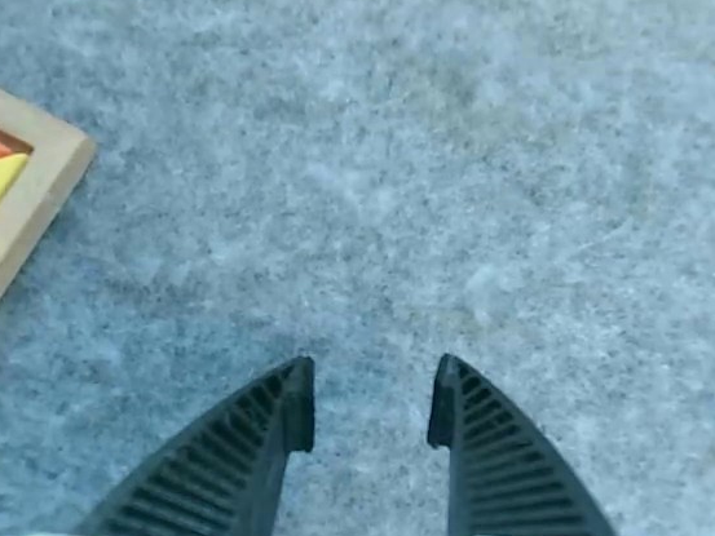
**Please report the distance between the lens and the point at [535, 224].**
15.2 cm

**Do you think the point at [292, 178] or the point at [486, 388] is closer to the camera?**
the point at [486, 388]

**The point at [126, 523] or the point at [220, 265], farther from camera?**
the point at [220, 265]

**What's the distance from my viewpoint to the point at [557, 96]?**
16.0 cm

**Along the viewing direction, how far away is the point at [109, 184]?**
15.2 cm

